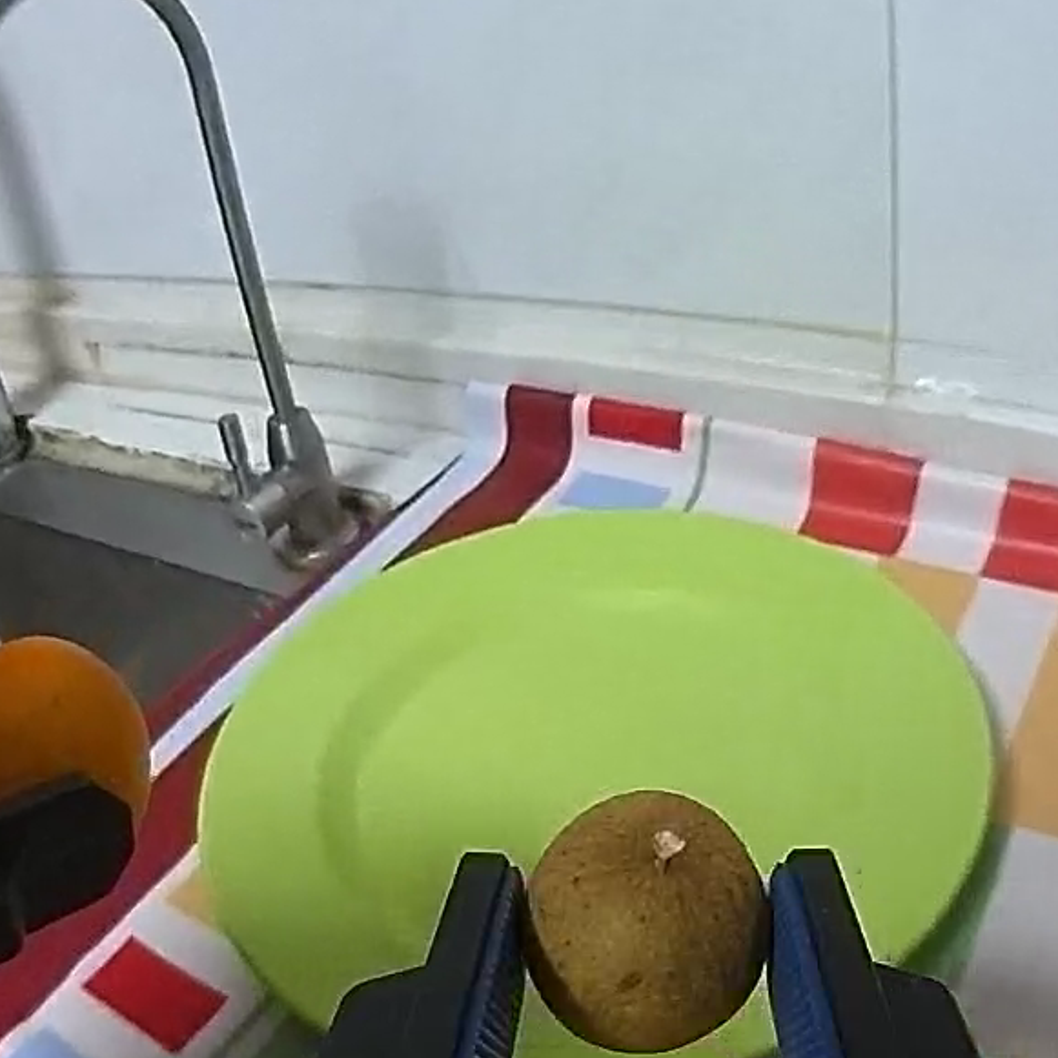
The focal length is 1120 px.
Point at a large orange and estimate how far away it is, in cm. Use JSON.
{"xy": [37, 714], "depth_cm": 14.4}
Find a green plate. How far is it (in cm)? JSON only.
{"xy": [521, 674], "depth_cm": 34.7}
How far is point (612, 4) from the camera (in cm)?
36.5
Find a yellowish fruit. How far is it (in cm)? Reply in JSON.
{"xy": [643, 895], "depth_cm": 10.8}
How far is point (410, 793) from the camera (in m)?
0.311
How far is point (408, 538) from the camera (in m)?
0.431
